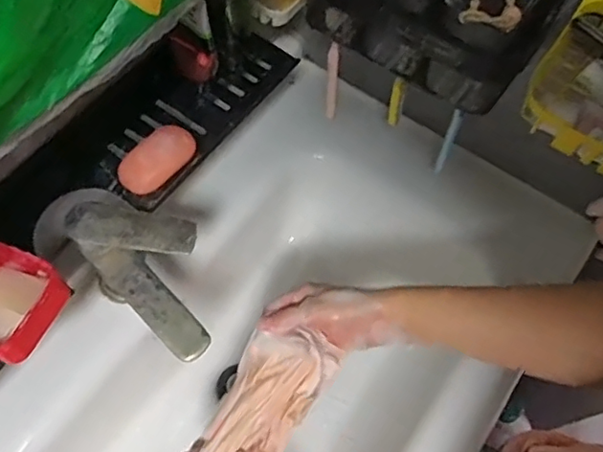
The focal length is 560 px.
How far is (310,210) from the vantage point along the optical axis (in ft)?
2.64

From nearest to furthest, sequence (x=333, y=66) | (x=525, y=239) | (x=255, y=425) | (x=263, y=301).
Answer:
(x=255, y=425), (x=333, y=66), (x=525, y=239), (x=263, y=301)

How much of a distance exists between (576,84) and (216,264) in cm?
50.5

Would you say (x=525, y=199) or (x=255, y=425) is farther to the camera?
(x=525, y=199)

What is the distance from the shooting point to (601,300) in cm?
41.8

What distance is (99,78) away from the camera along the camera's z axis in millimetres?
345

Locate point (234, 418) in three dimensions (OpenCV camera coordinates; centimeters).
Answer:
(-5.8, 16.5, 48.3)

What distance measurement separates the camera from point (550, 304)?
1.455ft

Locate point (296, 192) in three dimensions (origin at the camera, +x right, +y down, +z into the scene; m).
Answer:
(-0.007, -0.047, 0.799)

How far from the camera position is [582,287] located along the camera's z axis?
17.40 inches

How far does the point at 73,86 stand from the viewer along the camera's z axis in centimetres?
32.8

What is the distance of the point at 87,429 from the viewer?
2.330 ft

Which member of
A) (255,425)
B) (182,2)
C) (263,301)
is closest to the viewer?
(182,2)

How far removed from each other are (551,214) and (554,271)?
0.240 feet

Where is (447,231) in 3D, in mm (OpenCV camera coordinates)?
(196, 7, 758)

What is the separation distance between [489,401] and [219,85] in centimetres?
45.3

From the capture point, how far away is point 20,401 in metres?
0.68

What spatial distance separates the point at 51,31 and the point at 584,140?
0.42 metres

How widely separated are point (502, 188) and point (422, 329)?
0.33m

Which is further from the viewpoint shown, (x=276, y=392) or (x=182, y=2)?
(x=276, y=392)

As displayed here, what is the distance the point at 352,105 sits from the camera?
811 mm

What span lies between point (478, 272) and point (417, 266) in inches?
3.20
